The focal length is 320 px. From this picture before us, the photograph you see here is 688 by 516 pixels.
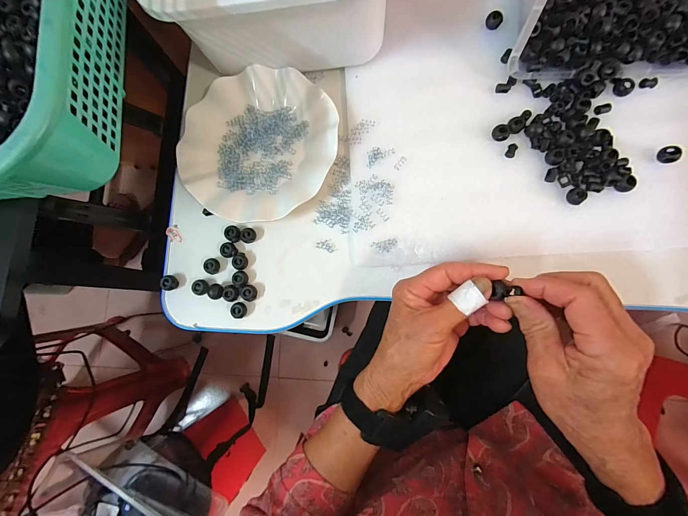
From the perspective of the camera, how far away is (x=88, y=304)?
1.026 metres

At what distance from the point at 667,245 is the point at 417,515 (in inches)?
14.38

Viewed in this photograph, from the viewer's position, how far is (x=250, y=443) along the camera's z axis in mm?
879

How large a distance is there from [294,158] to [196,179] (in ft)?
0.388

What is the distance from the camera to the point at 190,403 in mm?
1002

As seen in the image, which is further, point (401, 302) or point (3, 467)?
point (3, 467)

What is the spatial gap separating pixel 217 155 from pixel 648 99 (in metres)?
0.488

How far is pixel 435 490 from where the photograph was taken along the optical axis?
0.989 feet

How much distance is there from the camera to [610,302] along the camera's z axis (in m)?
0.223

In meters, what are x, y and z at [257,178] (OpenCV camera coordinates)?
(-0.103, -0.095, 0.370)

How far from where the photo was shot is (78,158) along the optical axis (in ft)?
0.744

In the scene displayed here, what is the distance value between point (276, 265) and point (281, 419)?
781 millimetres

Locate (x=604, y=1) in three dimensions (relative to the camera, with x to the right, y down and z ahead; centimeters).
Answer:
(26.9, -26.7, 33.3)

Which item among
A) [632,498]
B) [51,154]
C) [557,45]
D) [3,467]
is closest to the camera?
[51,154]

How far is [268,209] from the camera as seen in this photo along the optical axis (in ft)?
1.156

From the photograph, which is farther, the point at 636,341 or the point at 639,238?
the point at 639,238

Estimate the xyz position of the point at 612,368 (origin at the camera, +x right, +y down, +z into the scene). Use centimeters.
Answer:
(16.5, 6.8, 20.0)

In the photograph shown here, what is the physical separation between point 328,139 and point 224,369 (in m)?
0.909

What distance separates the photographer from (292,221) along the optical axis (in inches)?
14.30

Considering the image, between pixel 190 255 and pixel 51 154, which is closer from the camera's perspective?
pixel 51 154

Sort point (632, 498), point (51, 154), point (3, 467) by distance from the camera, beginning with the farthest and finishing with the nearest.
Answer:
point (3, 467) > point (632, 498) > point (51, 154)

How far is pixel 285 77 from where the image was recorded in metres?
0.369

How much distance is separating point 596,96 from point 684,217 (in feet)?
0.510
